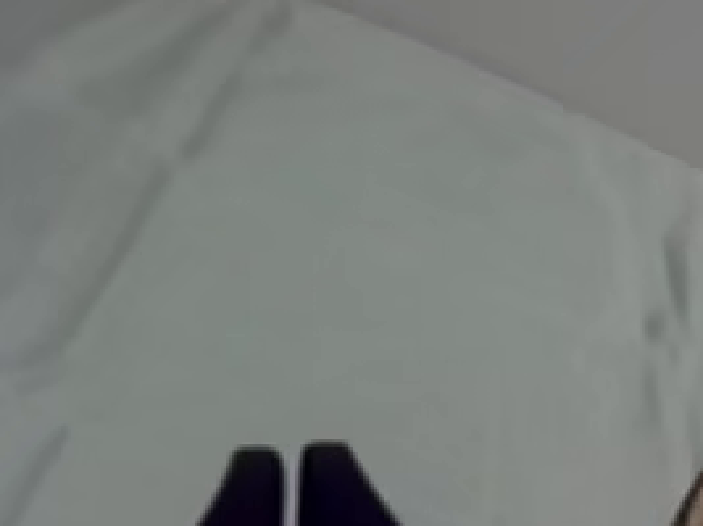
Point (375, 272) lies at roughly 454 millimetres from the camera.
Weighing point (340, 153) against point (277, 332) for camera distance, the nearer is point (277, 332).
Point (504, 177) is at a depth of 553 millimetres.
